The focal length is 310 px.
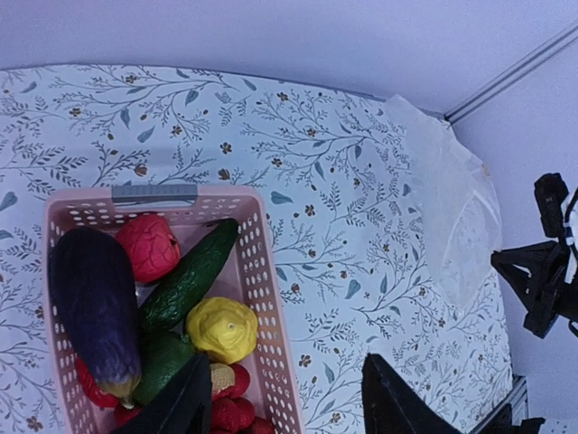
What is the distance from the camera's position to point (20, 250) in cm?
24.7

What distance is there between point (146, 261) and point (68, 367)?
125mm

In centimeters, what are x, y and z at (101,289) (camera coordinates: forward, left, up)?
(19.7, 13.8, -5.7)

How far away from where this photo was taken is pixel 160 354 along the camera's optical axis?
0.227 m

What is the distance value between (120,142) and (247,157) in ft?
0.557

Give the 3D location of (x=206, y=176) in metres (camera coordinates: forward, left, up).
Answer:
(0.374, 0.100, 0.045)

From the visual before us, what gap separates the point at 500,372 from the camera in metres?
0.513

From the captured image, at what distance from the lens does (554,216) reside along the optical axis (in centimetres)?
19.2

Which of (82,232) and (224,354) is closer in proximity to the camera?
(82,232)

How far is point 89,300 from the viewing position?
0.625 ft

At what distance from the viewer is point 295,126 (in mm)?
463

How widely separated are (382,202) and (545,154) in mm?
455

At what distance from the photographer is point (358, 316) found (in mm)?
403

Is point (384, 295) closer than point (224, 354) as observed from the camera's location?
No

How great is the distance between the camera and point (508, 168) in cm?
61.6

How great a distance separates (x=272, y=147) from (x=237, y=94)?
0.331 feet

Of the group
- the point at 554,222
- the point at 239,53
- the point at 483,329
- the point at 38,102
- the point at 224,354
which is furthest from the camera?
the point at 483,329

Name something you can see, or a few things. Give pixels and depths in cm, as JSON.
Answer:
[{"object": "red round fruit", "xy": [150, 245], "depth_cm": 25.9}, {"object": "dark purple eggplant", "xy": [96, 303], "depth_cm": 19.2}, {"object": "green cucumber", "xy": [191, 277], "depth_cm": 28.7}, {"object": "basket", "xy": [262, 297], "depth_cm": 29.9}]
